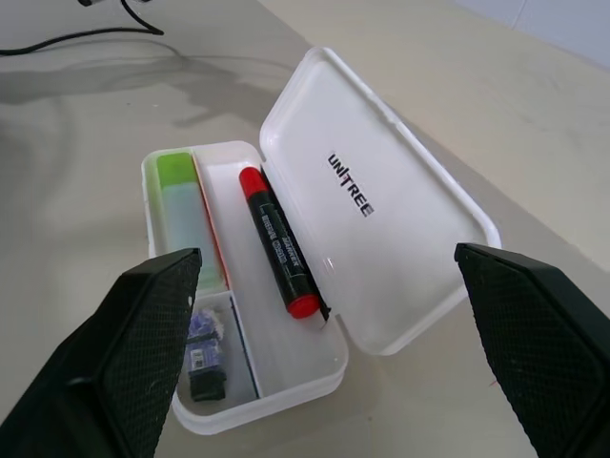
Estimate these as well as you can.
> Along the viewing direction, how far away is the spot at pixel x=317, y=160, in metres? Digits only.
0.251
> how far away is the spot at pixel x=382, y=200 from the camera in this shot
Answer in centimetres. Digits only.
20.4
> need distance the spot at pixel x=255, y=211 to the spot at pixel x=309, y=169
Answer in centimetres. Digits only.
4.6
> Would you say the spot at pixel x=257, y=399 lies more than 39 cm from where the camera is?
No.
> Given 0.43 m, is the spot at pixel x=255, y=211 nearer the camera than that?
Yes.
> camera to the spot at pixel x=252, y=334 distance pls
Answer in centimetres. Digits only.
21.3
